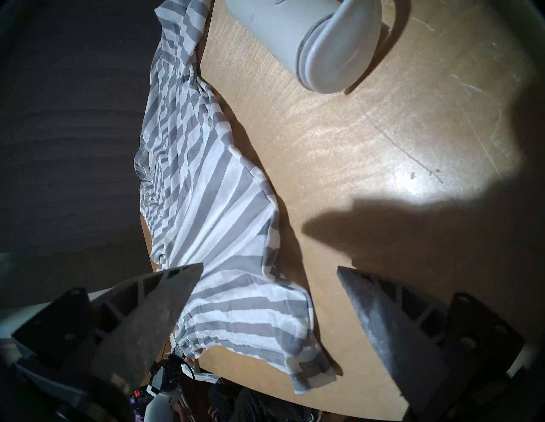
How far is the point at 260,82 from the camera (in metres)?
0.164

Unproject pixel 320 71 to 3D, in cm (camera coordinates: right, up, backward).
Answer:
(2.3, 6.3, -8.8)

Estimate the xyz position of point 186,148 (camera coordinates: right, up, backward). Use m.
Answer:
(-0.118, 0.088, -0.288)

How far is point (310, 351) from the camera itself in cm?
14.9

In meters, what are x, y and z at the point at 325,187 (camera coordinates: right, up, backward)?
(0.037, 0.014, -0.134)

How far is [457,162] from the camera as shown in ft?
0.255

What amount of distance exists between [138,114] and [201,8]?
41.03 inches

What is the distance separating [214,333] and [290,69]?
35.4 centimetres

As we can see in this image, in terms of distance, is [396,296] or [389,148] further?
[389,148]

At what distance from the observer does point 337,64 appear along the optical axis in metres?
0.086

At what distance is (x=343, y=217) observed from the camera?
12.7cm

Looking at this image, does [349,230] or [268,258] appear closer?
[349,230]

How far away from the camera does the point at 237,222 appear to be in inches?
8.15

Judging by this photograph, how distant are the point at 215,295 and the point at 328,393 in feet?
0.590

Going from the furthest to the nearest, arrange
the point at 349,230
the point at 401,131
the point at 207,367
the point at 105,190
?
the point at 105,190 > the point at 207,367 > the point at 349,230 > the point at 401,131

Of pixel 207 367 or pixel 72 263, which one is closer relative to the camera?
pixel 207 367

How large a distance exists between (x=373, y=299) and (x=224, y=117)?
192mm

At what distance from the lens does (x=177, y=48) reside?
26.6cm

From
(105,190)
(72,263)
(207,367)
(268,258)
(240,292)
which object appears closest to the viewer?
(268,258)

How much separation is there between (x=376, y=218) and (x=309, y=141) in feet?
0.217

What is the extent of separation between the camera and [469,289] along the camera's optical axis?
7.8 centimetres

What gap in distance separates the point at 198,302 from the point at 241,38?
36.7 centimetres

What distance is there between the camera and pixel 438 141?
0.083 metres
